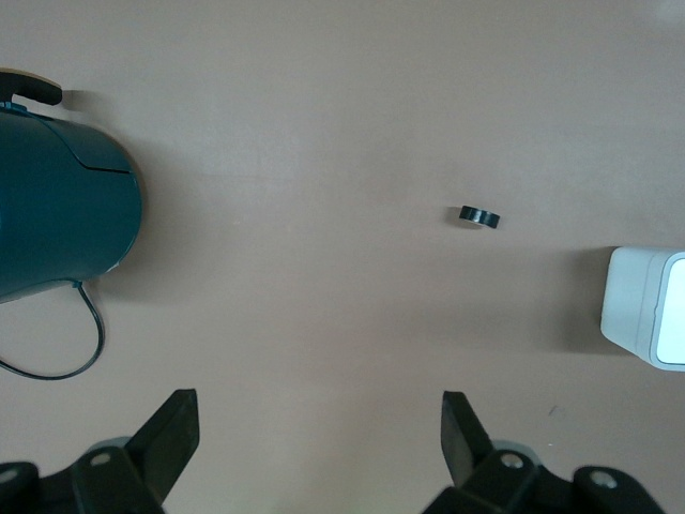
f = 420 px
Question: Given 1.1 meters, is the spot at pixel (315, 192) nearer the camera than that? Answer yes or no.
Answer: yes

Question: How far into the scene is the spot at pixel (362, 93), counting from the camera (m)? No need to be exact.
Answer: about 0.58 meters

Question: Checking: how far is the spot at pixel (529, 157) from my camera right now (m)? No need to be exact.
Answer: about 0.59 meters

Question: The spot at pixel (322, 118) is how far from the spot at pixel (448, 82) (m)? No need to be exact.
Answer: about 0.18 meters

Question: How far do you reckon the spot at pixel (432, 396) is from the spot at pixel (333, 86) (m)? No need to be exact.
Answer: about 0.48 meters

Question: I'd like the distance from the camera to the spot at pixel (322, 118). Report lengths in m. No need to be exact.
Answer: about 0.58 meters

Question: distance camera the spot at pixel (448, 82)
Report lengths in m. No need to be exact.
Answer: about 0.58 meters

